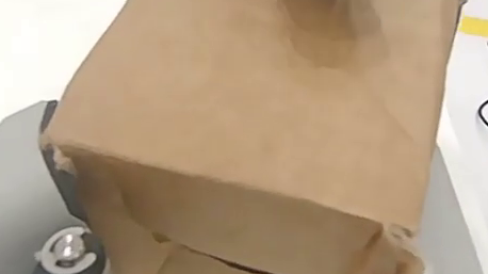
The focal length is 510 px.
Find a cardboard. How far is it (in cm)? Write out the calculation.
Pixel: (246, 132)
Edge pixels: (47, 130), (426, 186)
Span in the image = √((426 - 47)² + (186 - 130)²) = 383 px
True span ≈ 7.3 cm
Depth = focal length · true span / span in the image = 510 · 7.3 / 383 = 9.7 cm
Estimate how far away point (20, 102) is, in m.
0.383
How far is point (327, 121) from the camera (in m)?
0.105
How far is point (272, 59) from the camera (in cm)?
11.4
